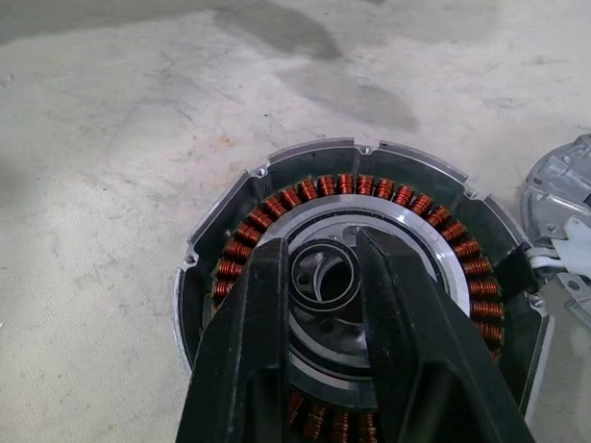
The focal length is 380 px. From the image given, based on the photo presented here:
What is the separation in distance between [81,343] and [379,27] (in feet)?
0.594

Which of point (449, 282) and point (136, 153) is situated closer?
point (449, 282)

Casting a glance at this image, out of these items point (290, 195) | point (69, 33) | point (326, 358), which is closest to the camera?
point (326, 358)

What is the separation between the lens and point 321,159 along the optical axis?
0.382ft

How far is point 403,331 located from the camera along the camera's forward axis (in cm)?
6.2

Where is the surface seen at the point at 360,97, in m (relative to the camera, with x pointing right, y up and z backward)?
(0.027, 0.052, -0.158)

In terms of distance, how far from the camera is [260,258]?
0.083m

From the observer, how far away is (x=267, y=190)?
0.385 feet

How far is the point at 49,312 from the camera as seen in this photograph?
10.9 centimetres

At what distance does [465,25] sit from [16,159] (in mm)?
207

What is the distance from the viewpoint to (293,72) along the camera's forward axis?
166 millimetres

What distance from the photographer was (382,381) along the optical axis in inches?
2.82

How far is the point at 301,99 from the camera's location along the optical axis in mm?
157

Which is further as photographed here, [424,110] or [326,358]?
[424,110]

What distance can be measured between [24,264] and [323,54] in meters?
0.145

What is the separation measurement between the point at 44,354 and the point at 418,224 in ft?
0.362

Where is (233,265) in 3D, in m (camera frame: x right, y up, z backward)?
(-0.017, -0.012, -0.102)

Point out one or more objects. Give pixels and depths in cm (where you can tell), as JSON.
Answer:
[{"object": "motor housing", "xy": [342, 339], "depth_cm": 9.1}, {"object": "small dark ring", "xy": [322, 276]}]
